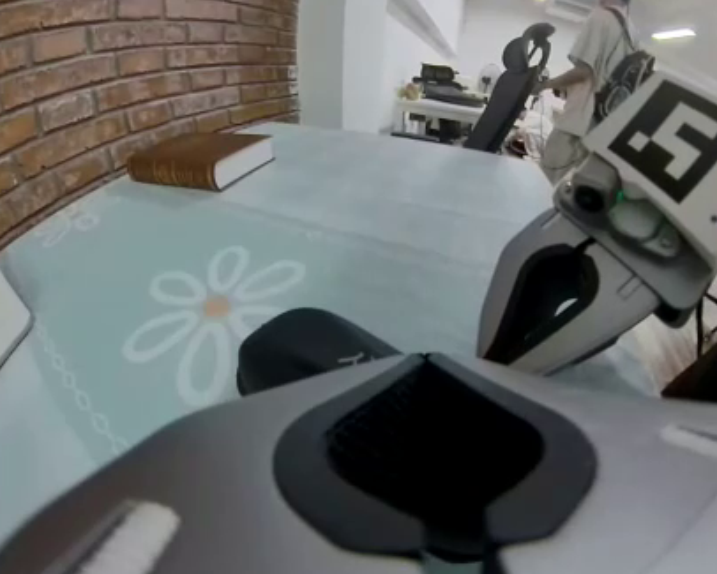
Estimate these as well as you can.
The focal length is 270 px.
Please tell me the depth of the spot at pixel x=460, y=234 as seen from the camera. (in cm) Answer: 29.3 centimetres
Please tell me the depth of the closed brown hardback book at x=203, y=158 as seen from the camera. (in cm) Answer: 35.0 centimetres
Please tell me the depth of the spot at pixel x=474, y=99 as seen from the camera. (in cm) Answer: 135.8 centimetres
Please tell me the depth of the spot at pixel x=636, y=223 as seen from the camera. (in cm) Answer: 8.4 centimetres
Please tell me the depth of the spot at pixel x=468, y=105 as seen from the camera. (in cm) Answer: 139.5 centimetres
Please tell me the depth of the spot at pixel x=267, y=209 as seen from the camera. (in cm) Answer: 33.2 centimetres
